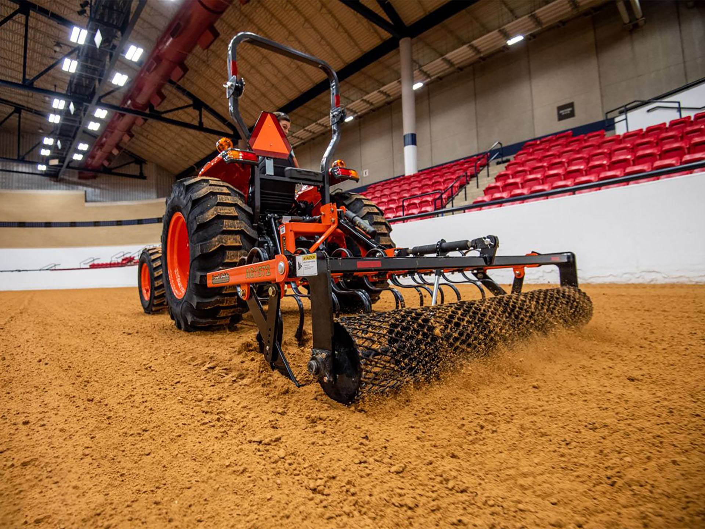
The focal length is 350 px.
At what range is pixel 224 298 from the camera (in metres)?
2.41

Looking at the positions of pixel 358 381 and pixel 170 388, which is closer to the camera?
pixel 358 381

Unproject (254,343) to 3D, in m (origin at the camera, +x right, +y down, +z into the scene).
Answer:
(-0.61, 0.49, 2.20)

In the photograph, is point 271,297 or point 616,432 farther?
point 271,297

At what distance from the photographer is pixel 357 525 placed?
2.54ft

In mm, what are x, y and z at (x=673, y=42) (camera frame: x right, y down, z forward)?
(8960, -6201, 9844)

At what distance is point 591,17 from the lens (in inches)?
444

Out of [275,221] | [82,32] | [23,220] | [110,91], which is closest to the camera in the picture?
[275,221]

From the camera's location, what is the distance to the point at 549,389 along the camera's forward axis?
57.4 inches

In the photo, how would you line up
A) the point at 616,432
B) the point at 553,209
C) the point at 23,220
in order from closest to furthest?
the point at 616,432 → the point at 553,209 → the point at 23,220

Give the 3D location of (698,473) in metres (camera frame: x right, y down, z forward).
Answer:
(0.86, 0.52, 0.87)

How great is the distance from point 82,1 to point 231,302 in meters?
14.6

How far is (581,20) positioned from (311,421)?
1526cm

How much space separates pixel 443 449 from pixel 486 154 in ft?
39.7

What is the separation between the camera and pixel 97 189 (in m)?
24.0

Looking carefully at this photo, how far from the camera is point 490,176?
37.3 feet

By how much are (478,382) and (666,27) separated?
13.9 metres

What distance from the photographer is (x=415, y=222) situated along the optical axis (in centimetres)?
661

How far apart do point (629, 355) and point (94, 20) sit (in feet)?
48.0

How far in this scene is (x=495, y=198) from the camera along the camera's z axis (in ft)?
23.8

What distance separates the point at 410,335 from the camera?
4.86 feet

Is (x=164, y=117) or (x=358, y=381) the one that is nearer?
(x=358, y=381)

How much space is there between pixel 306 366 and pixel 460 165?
497 inches
